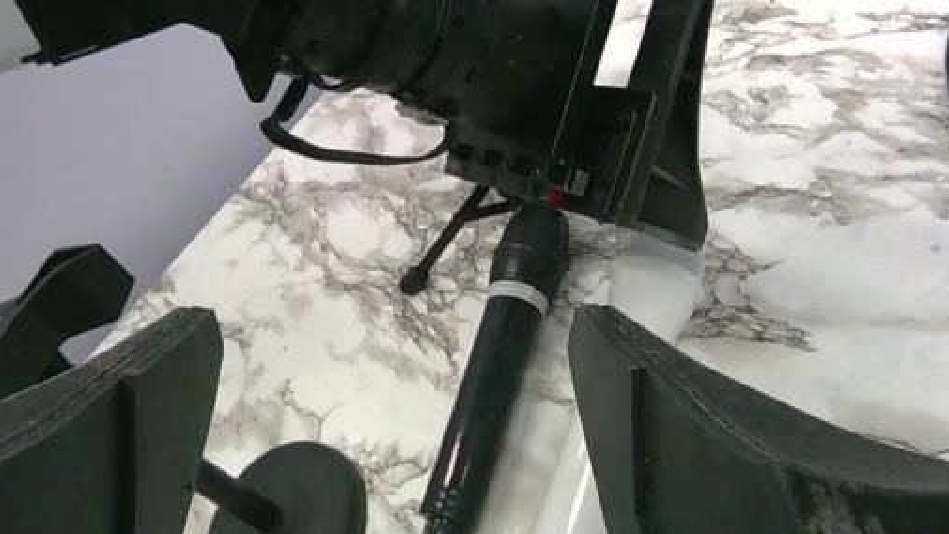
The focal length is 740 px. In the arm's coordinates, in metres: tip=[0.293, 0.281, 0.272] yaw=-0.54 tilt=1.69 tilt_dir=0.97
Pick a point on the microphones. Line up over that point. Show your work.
Microphones: pixel (493, 373)
Spot straight below the gripper: below the image
Offset right in the image ~ -0.060 m
Offset up in the image ~ 0.155 m
Image right, in the arm's axes = (cos(yaw), sin(yaw)) = (cos(-0.54), sin(-0.54)) = (0.858, -0.514)
Image up, in the arm's axes = (-sin(yaw), cos(yaw)) = (0.514, 0.858)
Move = offset right * image right + offset up * image up = -0.060 * (0.858, -0.514) + 0.155 * (0.514, 0.858) = (0.028, 0.164) m
New position = tip + move = (0.293, 0.281) + (0.028, 0.164) = (0.321, 0.445) m
Distance to move = sqrt(0.028**2 + 0.164**2) = 0.166 m
Lined up before the move (within 0.02 m)? 0.166 >= 0.02, so no
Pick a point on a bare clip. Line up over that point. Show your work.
Bare clip: pixel (34, 320)
Spot straight below the gripper: below the image
Offset right in the image ~ -0.195 m
Offset up in the image ~ 0.108 m
Image right, in the arm's axes = (cos(yaw), sin(yaw)) = (cos(-0.54), sin(-0.54)) = (0.858, -0.514)
Image up, in the arm's axes = (-sin(yaw), cos(yaw)) = (0.514, 0.858)
Move = offset right * image right + offset up * image up = -0.195 * (0.858, -0.514) + 0.108 * (0.514, 0.858) = (-0.112, 0.193) m
New position = tip + move = (0.293, 0.281) + (-0.112, 0.193) = (0.181, 0.474) m
Distance to move = sqrt((-0.112)**2 + 0.193**2) = 0.223 m
Lined up before the move (within 0.02 m)? 0.223 >= 0.02, so no
